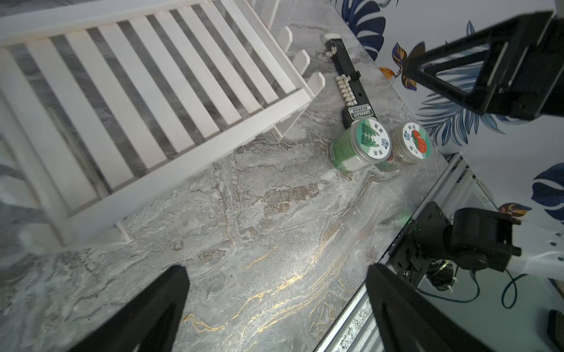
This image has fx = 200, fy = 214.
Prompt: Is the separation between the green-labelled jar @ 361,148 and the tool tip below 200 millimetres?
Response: no

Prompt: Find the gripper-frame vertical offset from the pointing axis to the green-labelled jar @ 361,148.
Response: down by 45 millimetres

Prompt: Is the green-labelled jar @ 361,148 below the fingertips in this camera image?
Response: no

